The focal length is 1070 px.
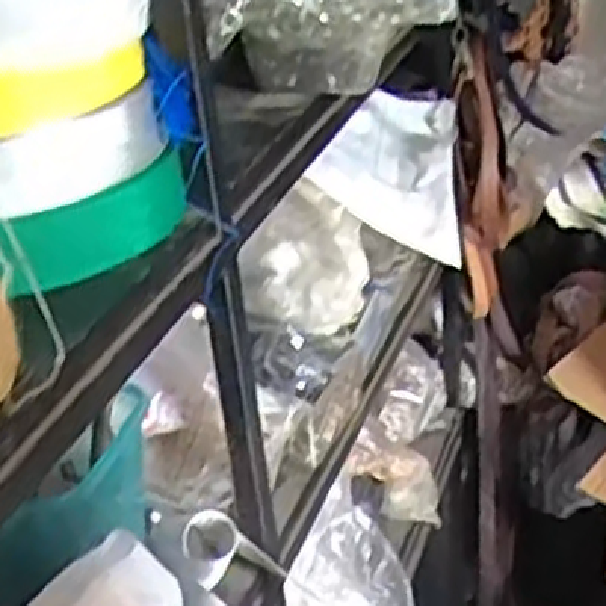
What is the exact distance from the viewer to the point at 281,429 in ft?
2.507

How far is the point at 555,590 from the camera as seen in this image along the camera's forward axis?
5.733 feet

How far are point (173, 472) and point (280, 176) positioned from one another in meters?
0.224

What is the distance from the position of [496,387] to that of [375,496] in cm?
29.2

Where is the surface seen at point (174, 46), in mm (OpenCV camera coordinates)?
(-65, -129, 550)

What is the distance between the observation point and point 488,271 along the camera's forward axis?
1189mm

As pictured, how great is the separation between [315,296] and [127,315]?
1.005 feet

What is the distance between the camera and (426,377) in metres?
1.203

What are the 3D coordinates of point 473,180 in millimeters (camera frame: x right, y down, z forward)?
(175, -125, 1112)

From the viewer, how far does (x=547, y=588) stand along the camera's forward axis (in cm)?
175.2

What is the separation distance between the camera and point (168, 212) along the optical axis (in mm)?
589

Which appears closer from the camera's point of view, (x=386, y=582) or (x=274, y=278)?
(x=274, y=278)

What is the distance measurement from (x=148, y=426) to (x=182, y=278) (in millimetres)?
170

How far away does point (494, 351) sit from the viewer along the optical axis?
128.9 centimetres

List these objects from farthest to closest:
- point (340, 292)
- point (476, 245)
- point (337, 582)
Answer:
point (476, 245), point (337, 582), point (340, 292)

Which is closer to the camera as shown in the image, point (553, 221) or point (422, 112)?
point (422, 112)

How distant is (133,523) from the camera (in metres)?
0.698

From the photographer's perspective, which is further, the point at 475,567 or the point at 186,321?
the point at 475,567

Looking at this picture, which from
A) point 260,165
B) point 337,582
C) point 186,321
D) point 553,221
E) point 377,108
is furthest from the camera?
point 553,221

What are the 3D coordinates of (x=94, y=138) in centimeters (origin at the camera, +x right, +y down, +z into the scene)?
(-10.6, -8.4, 55.3)

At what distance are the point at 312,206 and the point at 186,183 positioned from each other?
26.0 centimetres

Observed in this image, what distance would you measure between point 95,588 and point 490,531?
3.055ft

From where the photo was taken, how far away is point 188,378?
0.710 metres
